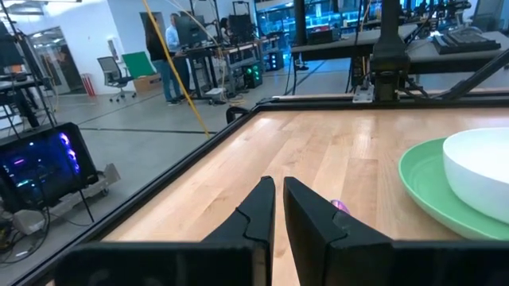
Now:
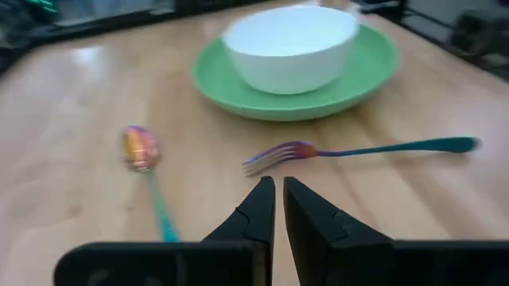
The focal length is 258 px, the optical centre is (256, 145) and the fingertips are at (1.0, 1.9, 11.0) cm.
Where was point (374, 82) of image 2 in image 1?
out of view
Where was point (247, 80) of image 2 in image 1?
[454, 189]
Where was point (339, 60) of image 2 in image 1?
out of view
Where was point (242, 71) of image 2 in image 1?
[450, 179]
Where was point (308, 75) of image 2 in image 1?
out of view
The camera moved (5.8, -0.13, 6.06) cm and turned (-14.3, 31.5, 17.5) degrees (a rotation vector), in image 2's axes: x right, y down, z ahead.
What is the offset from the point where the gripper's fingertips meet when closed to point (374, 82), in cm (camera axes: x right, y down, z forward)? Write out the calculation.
In image 1: out of view, so can't triangulate
Depth ≈ 28.5 cm
Right of the camera = (x - centre x) · depth / focal length = (374 - 256) · 28.5 / 258 = 13.0 cm
Down from the camera = (y - centre y) · depth / focal length = (82 - 145) · 28.5 / 258 = -7.0 cm
Offset = (right, down, depth) - fingertips = (13.0, -7.0, 28.5) - (1.0, 1.9, 11.0) = (12.0, -8.9, 17.5) cm
Would the fingertips close on that exact spot? no
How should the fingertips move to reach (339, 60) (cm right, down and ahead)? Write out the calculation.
In image 1: out of view, so can't triangulate
Depth ≈ 28.0 cm
Right of the camera = (x - centre x) · depth / focal length = (339 - 256) · 28.0 / 258 = 9.0 cm
Down from the camera = (y - centre y) · depth / focal length = (60 - 145) · 28.0 / 258 = -9.2 cm
Offset = (right, down, depth) - fingertips = (9.0, -9.2, 28.0) - (1.0, 1.9, 11.0) = (8.0, -11.1, 17.0) cm
Would the fingertips close on that exact spot? no
